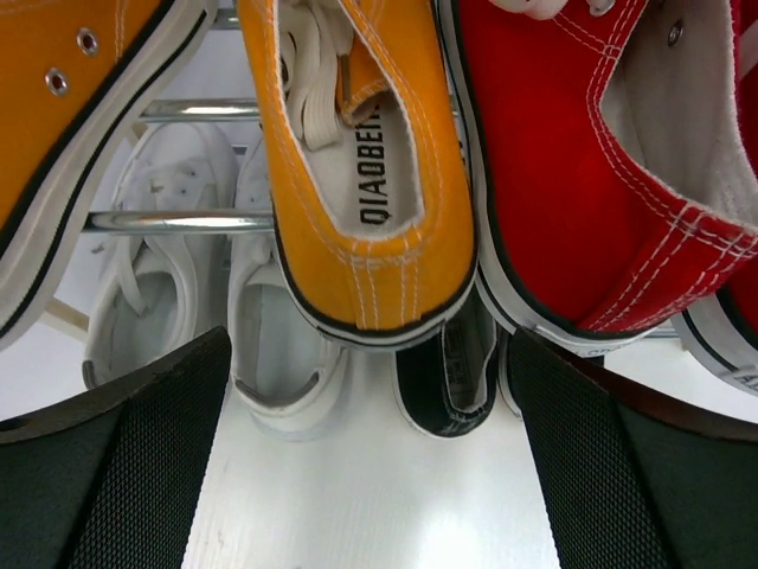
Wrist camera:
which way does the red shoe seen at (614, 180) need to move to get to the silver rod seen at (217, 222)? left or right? left
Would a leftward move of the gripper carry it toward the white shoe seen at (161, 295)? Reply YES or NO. YES
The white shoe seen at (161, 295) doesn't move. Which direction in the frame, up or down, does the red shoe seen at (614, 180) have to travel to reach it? down
